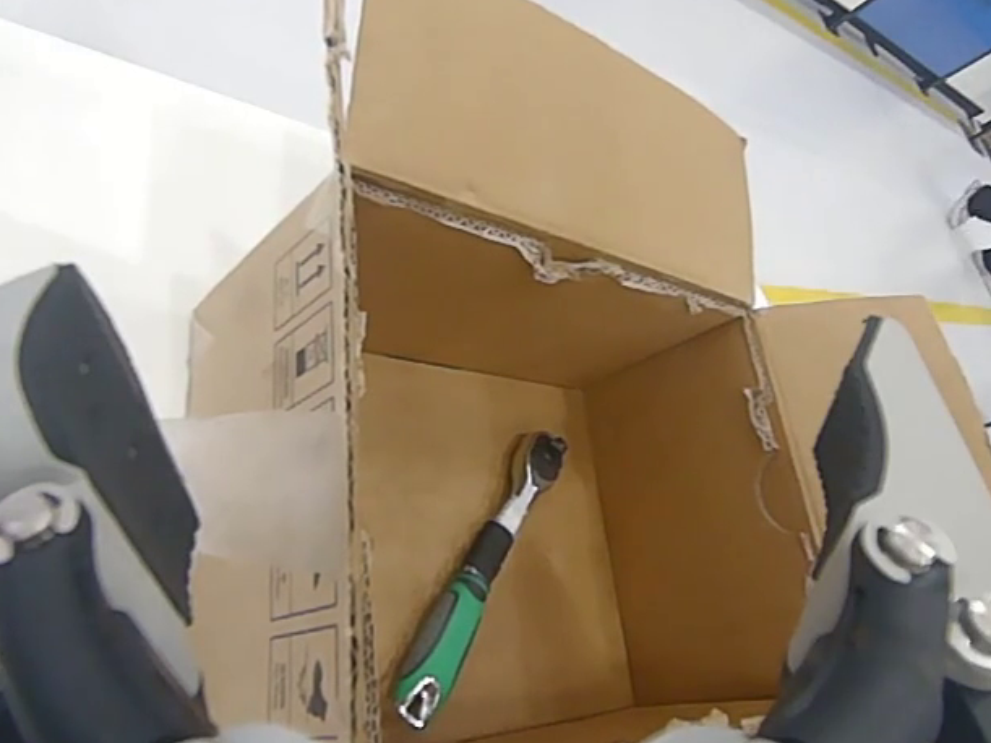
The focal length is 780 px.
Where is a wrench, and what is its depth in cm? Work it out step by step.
Location: (480, 571)
Edges: (404, 722), (548, 433)
Apparent size = sqrt((548 - 404)**2 + (722 - 433)**2) = 323 px
Real size ~ 19.8 cm
Depth = focal length * real size / apparent size = 780 * 19.8 / 323 = 47.8 cm
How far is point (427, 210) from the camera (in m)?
0.358
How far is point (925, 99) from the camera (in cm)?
466.0
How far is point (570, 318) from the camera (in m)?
0.478
